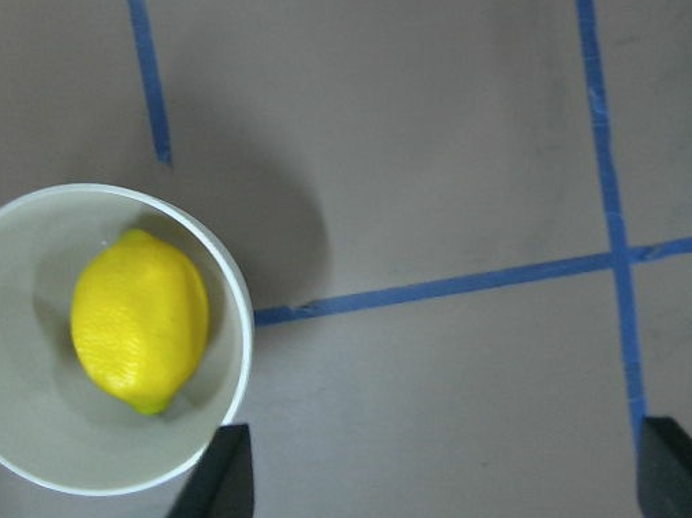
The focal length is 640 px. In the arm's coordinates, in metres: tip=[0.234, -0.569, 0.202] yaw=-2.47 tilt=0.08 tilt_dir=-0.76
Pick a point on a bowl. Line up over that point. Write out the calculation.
Bowl: at (28, 403)
Where the gripper would land: (420, 294)
Gap right in the image ~ -0.207 m
Gap up in the image ~ -0.047 m
Image right, in the arm's axes = (cos(yaw), sin(yaw)) = (cos(-2.47), sin(-2.47)) = (-0.783, -0.622)
Image up, in the arm's axes = (-sin(yaw), cos(yaw)) = (0.622, -0.783)
Move = gap right * image right + gap up * image up = -0.207 * (-0.783, -0.622) + (-0.047) * (0.622, -0.783) = (0.133, 0.166) m
New position = tip + move = (0.234, -0.569) + (0.133, 0.166) = (0.367, -0.403) m
Length of the move = sqrt(0.133**2 + 0.166**2) = 0.213 m
Lined up before the move (within 0.02 m)? 0.213 >= 0.02, so no
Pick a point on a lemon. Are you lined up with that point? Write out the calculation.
Lemon: at (140, 302)
Where the gripper would land: (420, 294)
Gap right in the image ~ -0.138 m
Gap up in the image ~ 0.008 m
Image right, in the arm's axes = (cos(yaw), sin(yaw)) = (cos(-2.47), sin(-2.47)) = (-0.783, -0.622)
Image up, in the arm's axes = (-sin(yaw), cos(yaw)) = (0.622, -0.783)
Move = gap right * image right + gap up * image up = -0.138 * (-0.783, -0.622) + 0.008 * (0.622, -0.783) = (0.113, 0.080) m
New position = tip + move = (0.234, -0.569) + (0.113, 0.080) = (0.347, -0.489) m
Length of the move = sqrt(0.113**2 + 0.080**2) = 0.138 m
Lined up (within 0.02 m)? 0.138 >= 0.02, so no
